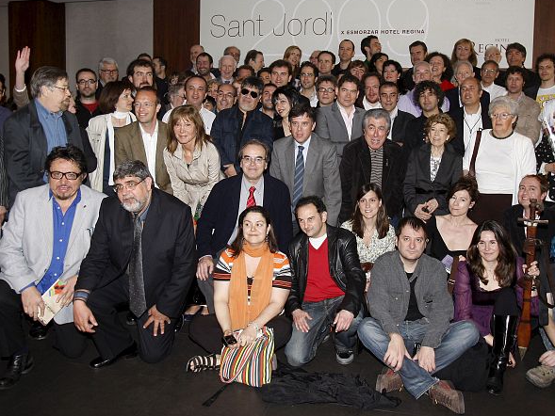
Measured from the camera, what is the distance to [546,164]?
4729 millimetres

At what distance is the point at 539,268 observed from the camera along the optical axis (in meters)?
3.79

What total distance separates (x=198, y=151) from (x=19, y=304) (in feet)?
5.72

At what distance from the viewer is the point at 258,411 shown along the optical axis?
318 centimetres

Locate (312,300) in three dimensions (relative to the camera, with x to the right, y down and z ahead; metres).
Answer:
(0.24, 0.65, 4.07)

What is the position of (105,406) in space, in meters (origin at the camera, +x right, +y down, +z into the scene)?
(-0.95, 1.09, 3.21)

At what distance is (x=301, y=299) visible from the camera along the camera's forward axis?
13.2 ft

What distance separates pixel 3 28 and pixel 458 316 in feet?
38.6

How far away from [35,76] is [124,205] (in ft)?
4.18

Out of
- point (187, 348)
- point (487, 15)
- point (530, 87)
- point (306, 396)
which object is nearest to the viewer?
point (306, 396)

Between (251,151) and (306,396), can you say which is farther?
(251,151)

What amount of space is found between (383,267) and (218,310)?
3.56 feet

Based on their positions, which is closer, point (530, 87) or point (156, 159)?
point (156, 159)

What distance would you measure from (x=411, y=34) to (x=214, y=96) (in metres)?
3.95

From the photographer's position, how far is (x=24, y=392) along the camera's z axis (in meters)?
3.36

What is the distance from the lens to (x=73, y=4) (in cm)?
1144

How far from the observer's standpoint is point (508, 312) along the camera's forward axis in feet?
11.8

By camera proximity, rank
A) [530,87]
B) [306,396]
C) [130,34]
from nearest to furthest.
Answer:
[306,396]
[530,87]
[130,34]

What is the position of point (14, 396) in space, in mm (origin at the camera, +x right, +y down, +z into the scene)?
(-1484, 1067, 3305)

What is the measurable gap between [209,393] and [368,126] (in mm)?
2482

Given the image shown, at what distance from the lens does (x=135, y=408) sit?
3.18 metres

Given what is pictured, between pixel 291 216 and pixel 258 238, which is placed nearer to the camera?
pixel 258 238

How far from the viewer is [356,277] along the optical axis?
3882 mm
